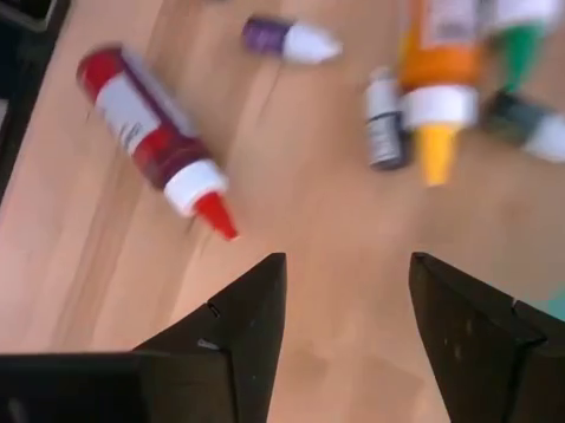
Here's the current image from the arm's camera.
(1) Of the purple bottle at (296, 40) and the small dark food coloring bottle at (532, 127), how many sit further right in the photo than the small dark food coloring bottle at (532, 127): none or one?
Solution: None.
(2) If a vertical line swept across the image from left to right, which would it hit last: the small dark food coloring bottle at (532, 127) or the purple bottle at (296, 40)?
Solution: The small dark food coloring bottle.
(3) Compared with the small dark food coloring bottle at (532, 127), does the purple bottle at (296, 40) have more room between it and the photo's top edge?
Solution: No.
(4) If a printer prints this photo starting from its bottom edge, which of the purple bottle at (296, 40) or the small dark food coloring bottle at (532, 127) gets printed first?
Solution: The small dark food coloring bottle.
